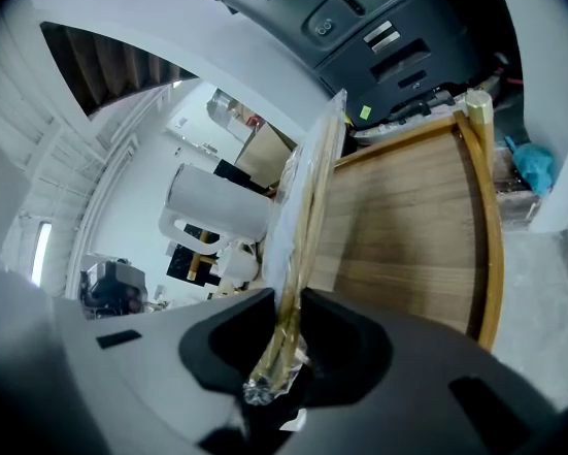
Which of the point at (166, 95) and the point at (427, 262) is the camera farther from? point at (166, 95)
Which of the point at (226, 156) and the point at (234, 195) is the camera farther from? point at (226, 156)
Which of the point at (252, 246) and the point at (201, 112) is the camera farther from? point at (201, 112)
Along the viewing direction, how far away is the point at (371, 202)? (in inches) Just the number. 7.0
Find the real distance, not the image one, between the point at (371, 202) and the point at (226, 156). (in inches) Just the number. 132.7
